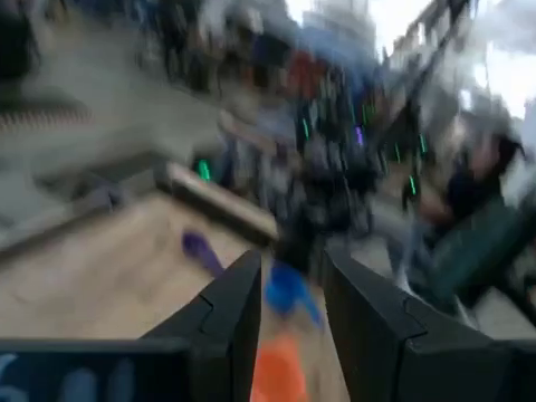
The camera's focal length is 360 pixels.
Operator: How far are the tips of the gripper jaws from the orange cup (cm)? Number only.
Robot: 39.4
